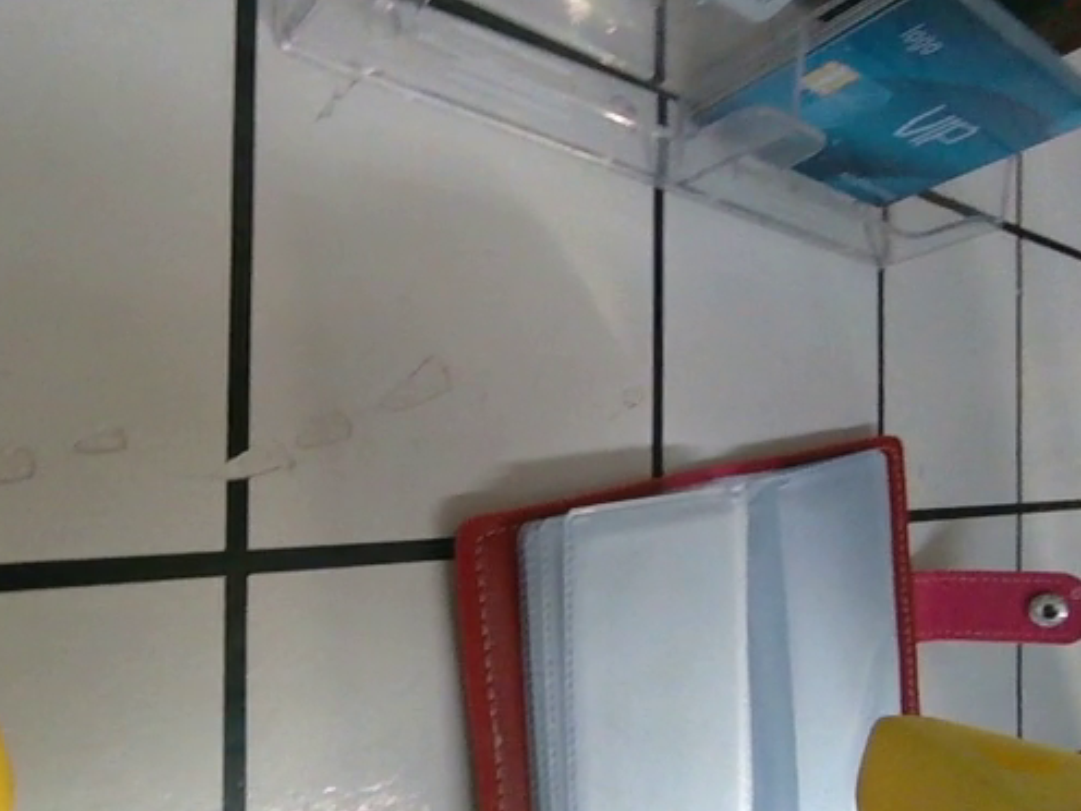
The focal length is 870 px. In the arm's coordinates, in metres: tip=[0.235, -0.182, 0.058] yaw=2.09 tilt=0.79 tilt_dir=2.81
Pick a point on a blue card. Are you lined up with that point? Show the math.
Blue card: pixel (925, 94)
Where the gripper would land if lowered vertically: (236, 670)
Offset right in the image: about 0.139 m
Offset up in the image: about 0.113 m
Image right, in the arm's axes = (cos(yaw), sin(yaw)) = (cos(2.09), sin(2.09)) = (-0.496, 0.868)
Image up, in the arm's axes = (-sin(yaw), cos(yaw)) = (-0.868, -0.496)
Move = offset right * image right + offset up * image up = 0.139 * (-0.496, 0.868) + 0.113 * (-0.868, -0.496) = (-0.167, 0.065) m
Goal = tip + move = (0.235, -0.182) + (-0.167, 0.065) = (0.068, -0.117) m
Distance to move = sqrt((-0.167)^2 + 0.065^2) = 0.179 m
Lined up (within 0.02 m)? 0.179 >= 0.02, so no
